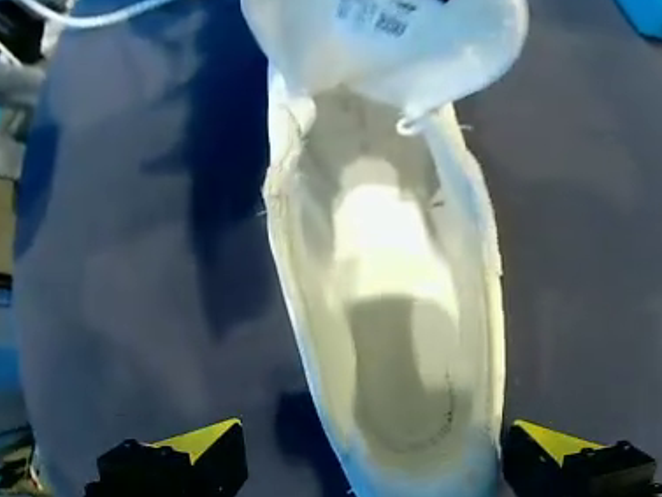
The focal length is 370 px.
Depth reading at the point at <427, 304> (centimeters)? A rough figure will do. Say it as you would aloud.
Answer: twenty centimetres
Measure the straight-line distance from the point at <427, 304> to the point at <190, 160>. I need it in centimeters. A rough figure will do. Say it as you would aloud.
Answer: nineteen centimetres
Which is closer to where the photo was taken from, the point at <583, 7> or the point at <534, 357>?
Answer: the point at <534, 357>
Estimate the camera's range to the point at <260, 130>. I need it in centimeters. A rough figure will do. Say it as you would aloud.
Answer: twenty-four centimetres
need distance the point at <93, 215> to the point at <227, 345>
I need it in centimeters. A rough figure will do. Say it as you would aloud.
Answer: sixteen centimetres
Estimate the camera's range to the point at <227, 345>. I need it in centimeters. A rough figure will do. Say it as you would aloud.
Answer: twenty-two centimetres
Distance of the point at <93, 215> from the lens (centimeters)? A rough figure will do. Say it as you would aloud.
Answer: twenty-six centimetres
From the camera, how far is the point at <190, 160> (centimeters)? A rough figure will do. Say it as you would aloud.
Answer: twenty-five centimetres
